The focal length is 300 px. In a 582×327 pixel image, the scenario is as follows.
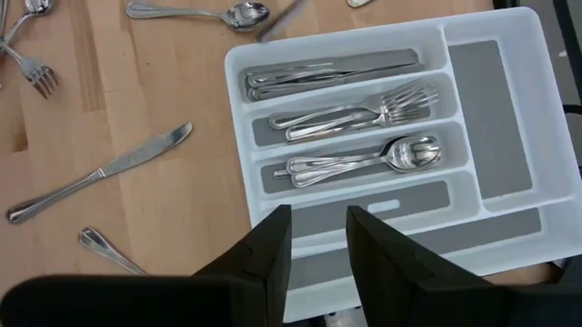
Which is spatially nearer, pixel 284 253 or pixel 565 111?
pixel 284 253

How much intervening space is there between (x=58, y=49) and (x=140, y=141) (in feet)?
0.495

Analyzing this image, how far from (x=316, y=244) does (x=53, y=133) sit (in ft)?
1.118

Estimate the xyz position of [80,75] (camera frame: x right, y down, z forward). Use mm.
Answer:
(-258, -109, 355)

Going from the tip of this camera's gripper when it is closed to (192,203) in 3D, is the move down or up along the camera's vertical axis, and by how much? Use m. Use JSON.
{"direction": "down", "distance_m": 0.027}

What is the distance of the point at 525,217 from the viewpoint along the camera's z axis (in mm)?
385

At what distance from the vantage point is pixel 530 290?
0.036 m

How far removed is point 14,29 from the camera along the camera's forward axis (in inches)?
13.76

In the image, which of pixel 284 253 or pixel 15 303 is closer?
pixel 15 303

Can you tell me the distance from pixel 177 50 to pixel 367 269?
370mm

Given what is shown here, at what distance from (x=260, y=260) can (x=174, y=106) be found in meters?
0.341

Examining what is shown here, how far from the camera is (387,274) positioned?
73 millimetres

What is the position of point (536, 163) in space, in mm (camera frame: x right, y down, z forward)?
(321, -2, 385)

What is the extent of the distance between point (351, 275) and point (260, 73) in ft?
0.895

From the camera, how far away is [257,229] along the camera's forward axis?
0.083 meters

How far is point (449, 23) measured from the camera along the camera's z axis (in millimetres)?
354

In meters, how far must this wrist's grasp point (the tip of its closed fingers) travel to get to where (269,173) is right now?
0.255

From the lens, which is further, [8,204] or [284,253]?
[8,204]

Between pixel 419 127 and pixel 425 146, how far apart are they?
0.078ft

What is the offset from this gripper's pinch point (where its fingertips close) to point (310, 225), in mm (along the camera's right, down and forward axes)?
(11, 56, 252)

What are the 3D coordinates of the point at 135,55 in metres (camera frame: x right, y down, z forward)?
(-0.196, -0.136, 0.363)

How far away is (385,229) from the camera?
8.5cm

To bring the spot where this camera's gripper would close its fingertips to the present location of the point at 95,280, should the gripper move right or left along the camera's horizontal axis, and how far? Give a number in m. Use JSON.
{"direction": "left", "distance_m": 0.034}

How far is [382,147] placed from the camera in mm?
368

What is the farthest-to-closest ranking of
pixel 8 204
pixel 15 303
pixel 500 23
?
pixel 500 23
pixel 8 204
pixel 15 303

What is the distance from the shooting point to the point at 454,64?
1.298 feet

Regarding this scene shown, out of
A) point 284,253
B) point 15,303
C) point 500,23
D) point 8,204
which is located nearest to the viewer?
point 15,303
